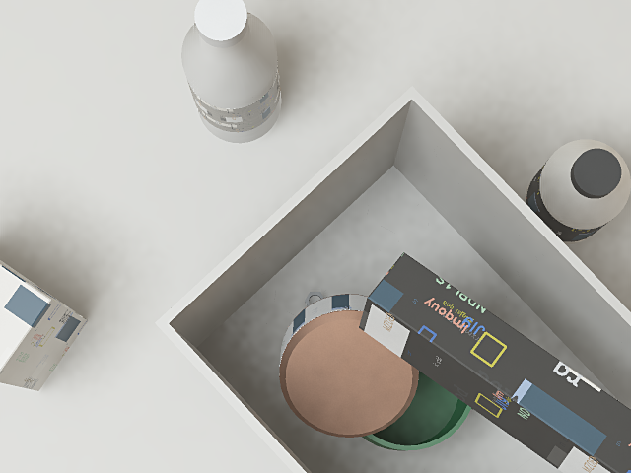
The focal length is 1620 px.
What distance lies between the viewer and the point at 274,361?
112.7 cm

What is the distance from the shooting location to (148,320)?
1.13 meters

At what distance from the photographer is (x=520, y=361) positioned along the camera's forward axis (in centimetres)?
91.7

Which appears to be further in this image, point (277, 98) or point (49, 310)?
point (277, 98)

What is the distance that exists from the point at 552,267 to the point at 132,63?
1.188 ft

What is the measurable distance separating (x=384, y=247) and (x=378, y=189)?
1.63 inches

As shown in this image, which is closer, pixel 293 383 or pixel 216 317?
pixel 293 383

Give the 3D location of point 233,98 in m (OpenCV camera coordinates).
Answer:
(-0.051, -0.086, 1.010)

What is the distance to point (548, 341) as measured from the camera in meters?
1.13

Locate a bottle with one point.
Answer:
(580,189)

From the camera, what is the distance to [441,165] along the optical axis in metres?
1.01

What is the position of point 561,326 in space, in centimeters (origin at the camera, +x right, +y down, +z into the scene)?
(16.5, 6.1, 108.8)

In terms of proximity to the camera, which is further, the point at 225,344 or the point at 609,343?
the point at 225,344

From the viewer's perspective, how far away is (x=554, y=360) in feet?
3.02

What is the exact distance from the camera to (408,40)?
1160 millimetres

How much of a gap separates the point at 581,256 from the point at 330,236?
0.580ft

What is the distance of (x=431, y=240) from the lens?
3.733ft

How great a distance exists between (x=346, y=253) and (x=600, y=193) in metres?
0.20
